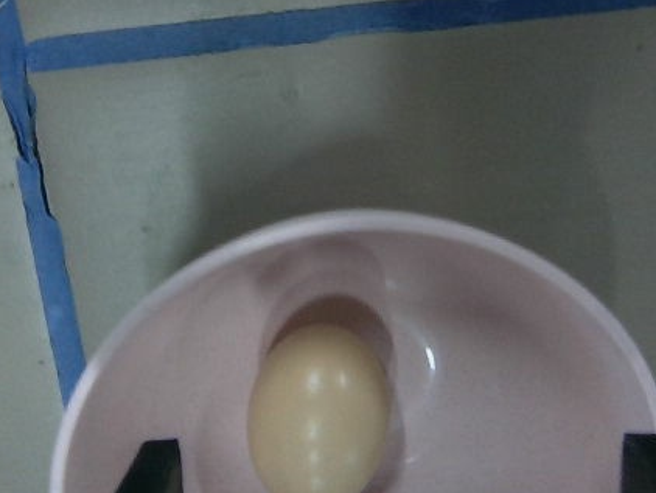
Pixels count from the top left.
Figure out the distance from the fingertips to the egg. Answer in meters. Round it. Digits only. 0.05
